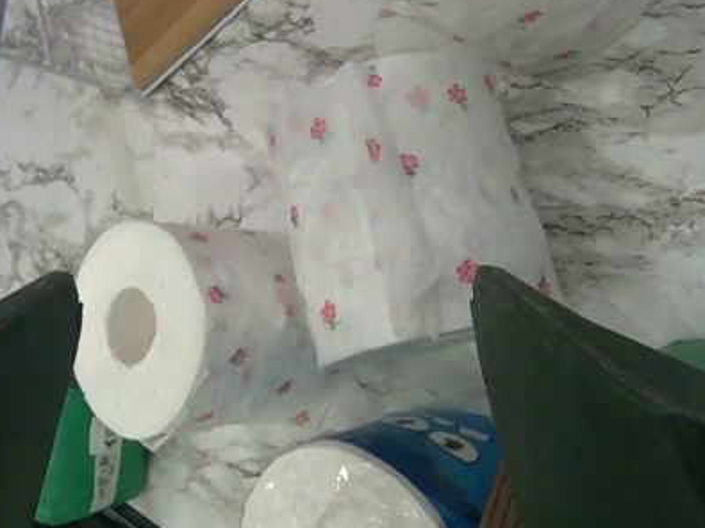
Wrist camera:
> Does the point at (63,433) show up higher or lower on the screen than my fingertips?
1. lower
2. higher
1.
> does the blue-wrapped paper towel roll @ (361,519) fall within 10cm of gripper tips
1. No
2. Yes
1.
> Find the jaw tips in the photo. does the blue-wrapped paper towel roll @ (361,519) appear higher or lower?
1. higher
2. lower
2.
